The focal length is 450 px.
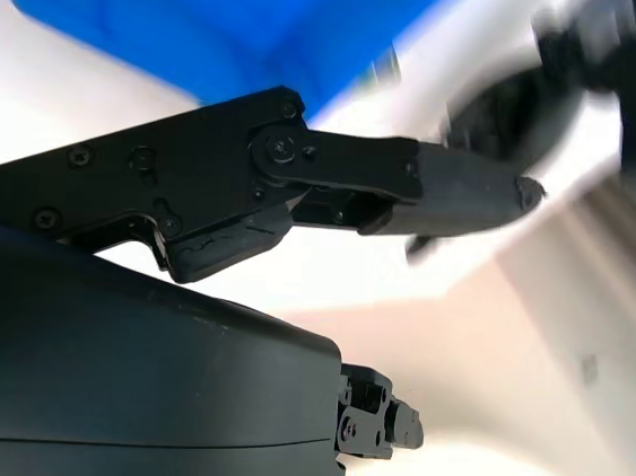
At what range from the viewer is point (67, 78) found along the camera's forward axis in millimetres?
247

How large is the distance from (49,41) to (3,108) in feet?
0.168

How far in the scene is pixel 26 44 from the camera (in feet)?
0.745

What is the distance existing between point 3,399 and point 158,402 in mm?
18

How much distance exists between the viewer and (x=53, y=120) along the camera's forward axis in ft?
0.862

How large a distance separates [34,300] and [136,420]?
21 mm

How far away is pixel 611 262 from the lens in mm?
1534

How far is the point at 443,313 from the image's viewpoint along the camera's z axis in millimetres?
733

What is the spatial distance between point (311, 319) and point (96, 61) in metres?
0.418

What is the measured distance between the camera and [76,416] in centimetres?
5.4

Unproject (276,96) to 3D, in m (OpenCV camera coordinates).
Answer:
(-0.008, -0.027, 0.083)

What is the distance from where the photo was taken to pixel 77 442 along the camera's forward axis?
5.4 centimetres

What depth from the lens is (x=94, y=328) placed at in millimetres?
56

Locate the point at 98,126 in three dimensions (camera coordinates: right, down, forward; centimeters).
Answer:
(-13.9, -7.0, 27.6)

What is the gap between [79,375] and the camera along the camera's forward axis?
0.179 ft

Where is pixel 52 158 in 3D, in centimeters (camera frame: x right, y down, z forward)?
(-4.0, -1.2, 6.6)
